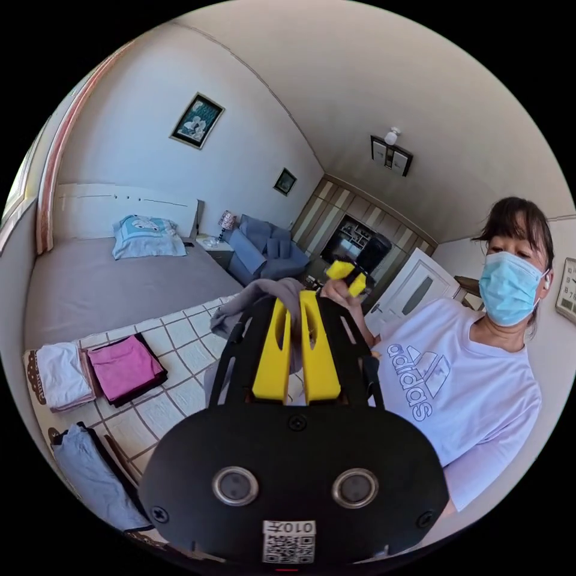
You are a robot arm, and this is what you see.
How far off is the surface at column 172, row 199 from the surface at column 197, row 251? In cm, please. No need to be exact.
76 centimetres
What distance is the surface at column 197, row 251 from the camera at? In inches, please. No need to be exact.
75 inches
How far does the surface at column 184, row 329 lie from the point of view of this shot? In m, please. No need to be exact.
0.94 metres
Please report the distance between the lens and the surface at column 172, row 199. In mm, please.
1587 millimetres
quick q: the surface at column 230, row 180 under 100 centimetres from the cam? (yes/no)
No
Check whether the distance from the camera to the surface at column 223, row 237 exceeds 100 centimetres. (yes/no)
Yes
